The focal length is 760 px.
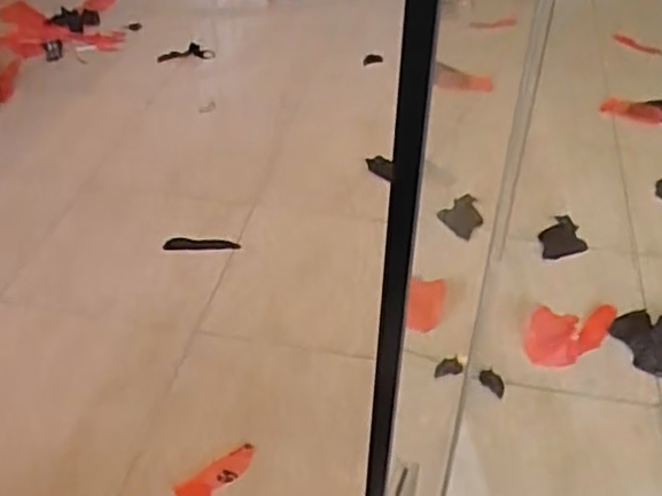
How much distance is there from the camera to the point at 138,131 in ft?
4.71

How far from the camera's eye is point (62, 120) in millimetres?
1561

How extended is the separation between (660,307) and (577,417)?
0.23 metres

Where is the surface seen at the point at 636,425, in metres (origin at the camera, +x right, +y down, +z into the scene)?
(0.358, 0.209, 0.909)

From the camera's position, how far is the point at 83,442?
0.86 m

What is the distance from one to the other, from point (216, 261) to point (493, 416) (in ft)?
1.48

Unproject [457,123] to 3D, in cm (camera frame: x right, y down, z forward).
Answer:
(24.1, -24.0, 147.5)

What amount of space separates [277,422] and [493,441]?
10.07 inches

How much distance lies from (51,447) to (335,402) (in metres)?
0.34

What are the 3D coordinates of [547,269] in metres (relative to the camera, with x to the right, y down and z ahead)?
(0.311, 0.031, 1.107)

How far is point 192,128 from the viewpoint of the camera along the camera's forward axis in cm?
142.6

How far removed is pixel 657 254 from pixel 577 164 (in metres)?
0.26

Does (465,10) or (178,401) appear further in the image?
(465,10)

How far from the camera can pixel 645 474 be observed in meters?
0.86

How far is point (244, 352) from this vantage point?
981mm

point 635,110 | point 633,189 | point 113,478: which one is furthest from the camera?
point 635,110

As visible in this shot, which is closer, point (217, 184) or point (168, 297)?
point (168, 297)

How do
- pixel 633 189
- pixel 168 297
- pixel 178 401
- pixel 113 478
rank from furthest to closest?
pixel 633 189, pixel 168 297, pixel 178 401, pixel 113 478

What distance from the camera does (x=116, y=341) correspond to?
3.226 ft

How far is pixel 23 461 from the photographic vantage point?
84.1 centimetres

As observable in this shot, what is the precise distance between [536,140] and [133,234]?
0.72m

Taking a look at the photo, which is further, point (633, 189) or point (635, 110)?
point (635, 110)

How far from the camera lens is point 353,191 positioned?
1.23 metres
